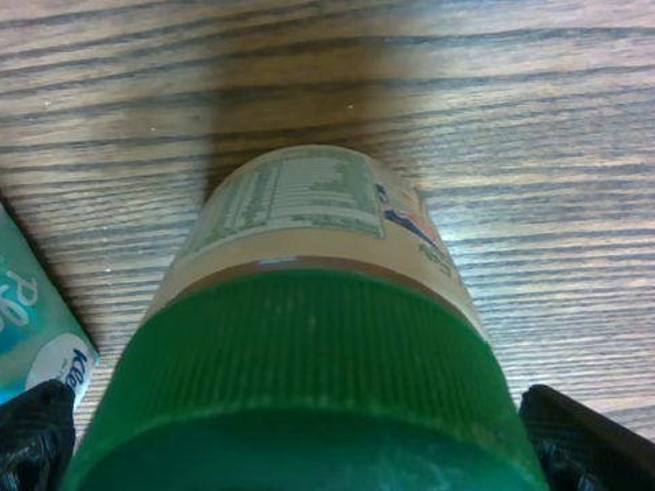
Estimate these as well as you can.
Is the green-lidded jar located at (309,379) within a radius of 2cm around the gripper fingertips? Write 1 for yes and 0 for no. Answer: 0
